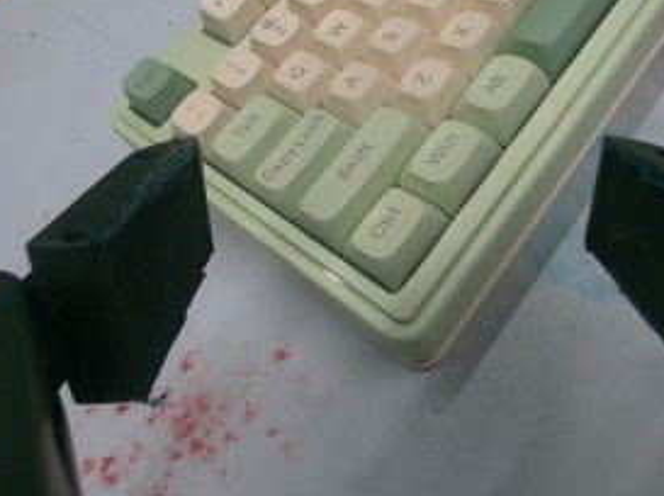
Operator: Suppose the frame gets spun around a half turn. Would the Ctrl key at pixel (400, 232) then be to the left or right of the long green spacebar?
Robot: right
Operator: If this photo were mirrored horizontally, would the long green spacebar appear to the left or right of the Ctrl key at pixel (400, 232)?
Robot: left
